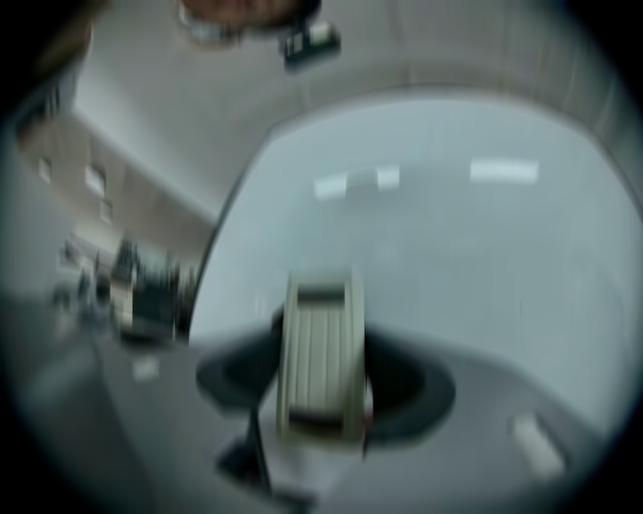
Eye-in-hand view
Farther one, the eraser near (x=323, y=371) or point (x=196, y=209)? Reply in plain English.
Of the pair the eraser near (x=323, y=371) and point (x=196, y=209), the one farther out is point (x=196, y=209).
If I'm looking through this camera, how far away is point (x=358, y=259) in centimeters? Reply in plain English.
The z-distance from the camera to point (x=358, y=259) is 16 cm.
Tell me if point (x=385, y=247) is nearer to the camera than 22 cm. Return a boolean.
True
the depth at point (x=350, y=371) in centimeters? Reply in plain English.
The picture puts point (x=350, y=371) at a depth of 7 cm.
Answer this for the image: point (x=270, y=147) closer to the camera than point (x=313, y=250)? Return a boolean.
False
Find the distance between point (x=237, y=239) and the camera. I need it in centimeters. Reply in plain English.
From the look of it, point (x=237, y=239) is 27 cm from the camera.
